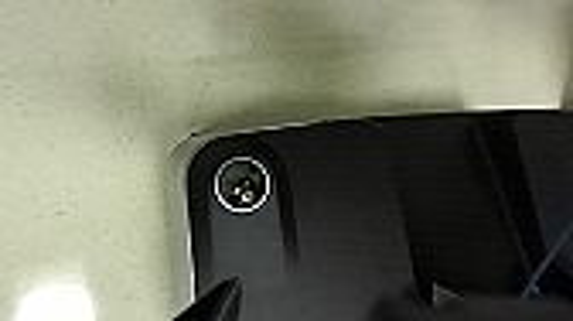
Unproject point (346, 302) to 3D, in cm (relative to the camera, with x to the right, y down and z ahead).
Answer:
(5.9, 14.1, 30.8)

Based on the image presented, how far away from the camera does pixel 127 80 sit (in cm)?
56.3

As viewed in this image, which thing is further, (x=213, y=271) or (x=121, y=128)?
(x=121, y=128)

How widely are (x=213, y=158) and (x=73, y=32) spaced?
1.499ft

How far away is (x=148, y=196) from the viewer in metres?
0.550

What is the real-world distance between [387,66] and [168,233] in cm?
58.1

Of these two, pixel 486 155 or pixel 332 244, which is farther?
pixel 486 155

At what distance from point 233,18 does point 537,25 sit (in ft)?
2.740

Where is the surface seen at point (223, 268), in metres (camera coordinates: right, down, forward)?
(-0.058, 0.099, 0.287)

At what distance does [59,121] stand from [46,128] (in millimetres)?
23

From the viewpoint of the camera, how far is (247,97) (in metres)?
0.615

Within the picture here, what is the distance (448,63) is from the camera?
759mm

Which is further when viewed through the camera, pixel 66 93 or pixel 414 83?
pixel 414 83

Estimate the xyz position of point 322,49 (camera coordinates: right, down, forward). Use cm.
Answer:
(7.7, -24.0, 66.8)

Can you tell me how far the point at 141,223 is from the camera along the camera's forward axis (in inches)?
21.39

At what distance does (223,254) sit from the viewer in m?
0.289

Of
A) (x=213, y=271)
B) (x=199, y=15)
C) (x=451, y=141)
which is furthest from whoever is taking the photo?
(x=199, y=15)

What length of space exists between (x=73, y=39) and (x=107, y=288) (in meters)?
0.438

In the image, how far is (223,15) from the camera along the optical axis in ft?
2.033

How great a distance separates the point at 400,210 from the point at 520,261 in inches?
8.09

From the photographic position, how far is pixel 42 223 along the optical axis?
1.667ft

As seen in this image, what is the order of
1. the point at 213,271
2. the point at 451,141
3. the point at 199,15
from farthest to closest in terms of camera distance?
the point at 199,15 → the point at 451,141 → the point at 213,271

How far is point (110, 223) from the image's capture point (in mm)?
531
